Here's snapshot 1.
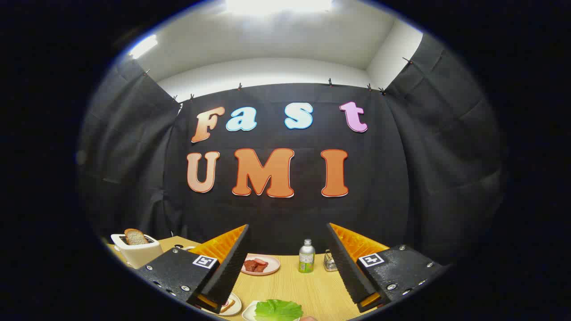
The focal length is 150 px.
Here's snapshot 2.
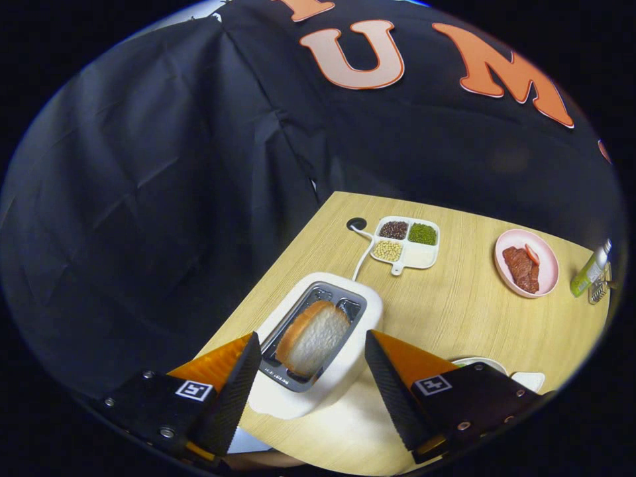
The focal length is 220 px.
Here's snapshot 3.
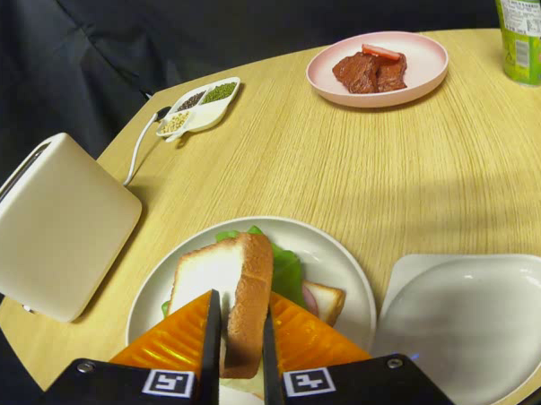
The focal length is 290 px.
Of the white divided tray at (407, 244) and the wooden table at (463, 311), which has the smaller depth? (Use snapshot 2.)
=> The wooden table
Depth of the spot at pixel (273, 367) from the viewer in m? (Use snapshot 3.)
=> 0.085 metres
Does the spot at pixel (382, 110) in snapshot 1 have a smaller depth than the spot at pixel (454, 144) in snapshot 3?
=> No
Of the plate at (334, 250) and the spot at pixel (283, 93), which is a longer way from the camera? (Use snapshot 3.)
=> The spot at pixel (283, 93)
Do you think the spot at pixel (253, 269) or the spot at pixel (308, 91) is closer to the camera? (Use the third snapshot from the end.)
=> The spot at pixel (253, 269)
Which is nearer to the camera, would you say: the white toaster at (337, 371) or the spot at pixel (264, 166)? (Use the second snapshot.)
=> The white toaster at (337, 371)
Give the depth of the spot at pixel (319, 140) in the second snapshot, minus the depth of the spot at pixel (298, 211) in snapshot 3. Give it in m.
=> 0.512 metres
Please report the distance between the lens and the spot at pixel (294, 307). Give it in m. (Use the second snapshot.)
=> 0.252 metres
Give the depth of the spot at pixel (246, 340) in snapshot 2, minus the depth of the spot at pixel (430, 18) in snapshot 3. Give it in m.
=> -0.282 metres
